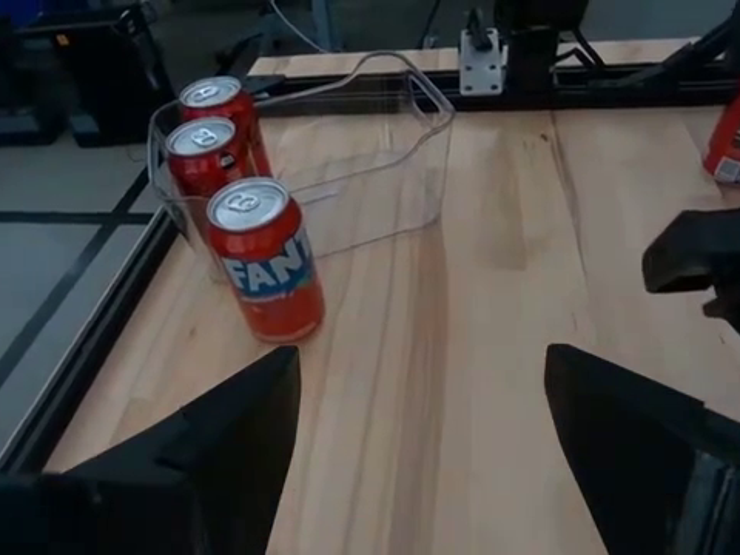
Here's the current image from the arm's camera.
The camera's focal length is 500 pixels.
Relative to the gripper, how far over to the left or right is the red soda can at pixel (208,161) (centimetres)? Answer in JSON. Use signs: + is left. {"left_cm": 13.5}
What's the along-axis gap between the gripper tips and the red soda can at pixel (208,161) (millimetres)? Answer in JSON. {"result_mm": 290}
